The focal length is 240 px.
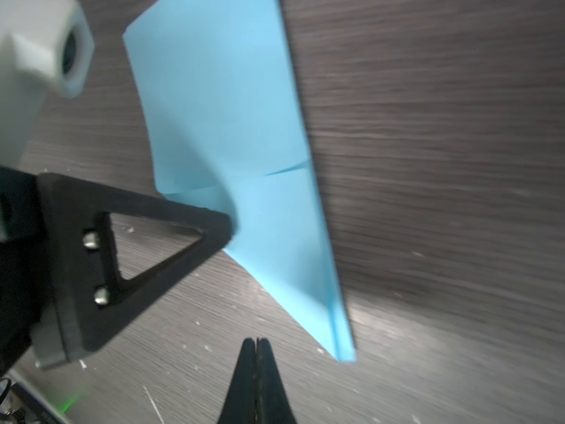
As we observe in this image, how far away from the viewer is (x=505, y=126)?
88 millimetres

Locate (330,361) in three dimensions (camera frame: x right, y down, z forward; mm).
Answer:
(24, 74, 127)

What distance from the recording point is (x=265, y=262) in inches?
5.12

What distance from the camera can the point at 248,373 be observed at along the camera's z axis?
72 mm

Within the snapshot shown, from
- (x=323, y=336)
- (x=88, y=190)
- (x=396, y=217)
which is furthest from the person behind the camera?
(x=323, y=336)

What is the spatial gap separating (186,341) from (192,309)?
27 mm

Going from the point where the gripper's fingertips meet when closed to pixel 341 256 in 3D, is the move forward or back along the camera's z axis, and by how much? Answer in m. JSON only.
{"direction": "forward", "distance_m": 0.022}

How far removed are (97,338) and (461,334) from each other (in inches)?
5.78

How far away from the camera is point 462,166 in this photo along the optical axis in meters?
0.094

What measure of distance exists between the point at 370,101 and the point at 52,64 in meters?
0.125

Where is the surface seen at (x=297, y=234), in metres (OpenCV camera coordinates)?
(0.007, 0.011, 0.120)

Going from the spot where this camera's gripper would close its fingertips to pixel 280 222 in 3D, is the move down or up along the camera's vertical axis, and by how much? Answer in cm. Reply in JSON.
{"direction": "up", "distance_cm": 4.6}

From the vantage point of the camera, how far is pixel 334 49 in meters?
0.101

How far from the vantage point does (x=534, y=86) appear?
0.084 meters

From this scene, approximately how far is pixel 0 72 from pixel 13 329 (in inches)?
3.24

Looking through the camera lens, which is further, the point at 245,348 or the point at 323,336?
the point at 323,336

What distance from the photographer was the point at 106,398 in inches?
8.70

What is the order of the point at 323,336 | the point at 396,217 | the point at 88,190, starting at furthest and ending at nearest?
the point at 323,336 > the point at 396,217 > the point at 88,190

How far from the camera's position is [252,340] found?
8.8 cm

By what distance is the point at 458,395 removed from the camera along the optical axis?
0.108m

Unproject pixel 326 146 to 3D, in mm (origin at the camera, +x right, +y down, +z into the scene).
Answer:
(19, -28, 109)

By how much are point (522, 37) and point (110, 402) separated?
0.365m

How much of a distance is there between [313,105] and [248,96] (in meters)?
0.034

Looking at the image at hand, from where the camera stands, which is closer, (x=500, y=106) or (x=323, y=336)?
(x=500, y=106)

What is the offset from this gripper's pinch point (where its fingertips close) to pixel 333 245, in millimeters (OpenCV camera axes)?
(33, -36, 22)

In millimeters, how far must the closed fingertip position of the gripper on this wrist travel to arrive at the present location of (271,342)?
49

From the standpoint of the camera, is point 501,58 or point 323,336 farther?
point 323,336
